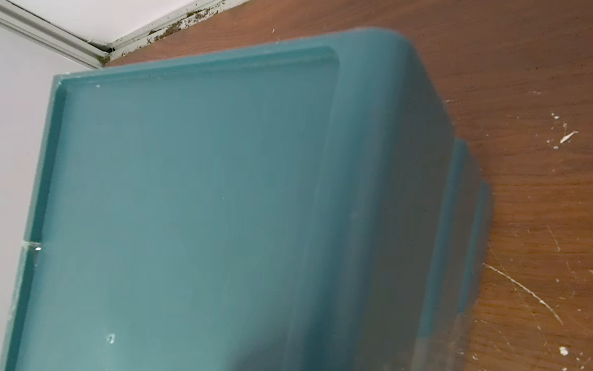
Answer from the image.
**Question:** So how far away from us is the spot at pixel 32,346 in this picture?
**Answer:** approximately 6.2 in

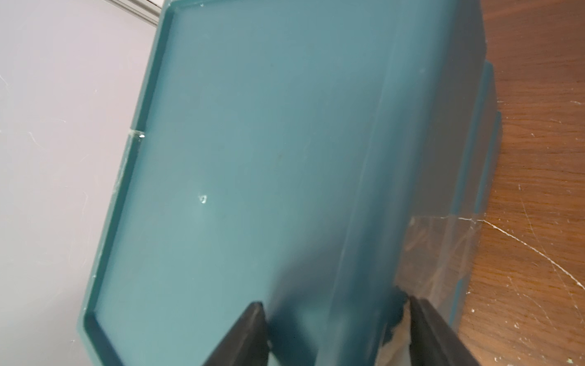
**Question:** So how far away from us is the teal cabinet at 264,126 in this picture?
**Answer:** approximately 4.5 in

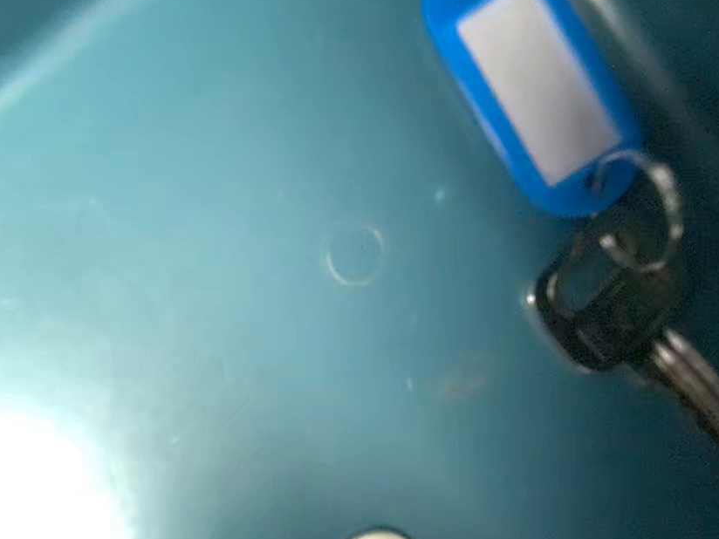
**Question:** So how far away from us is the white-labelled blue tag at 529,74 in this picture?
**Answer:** approximately 4.4 in

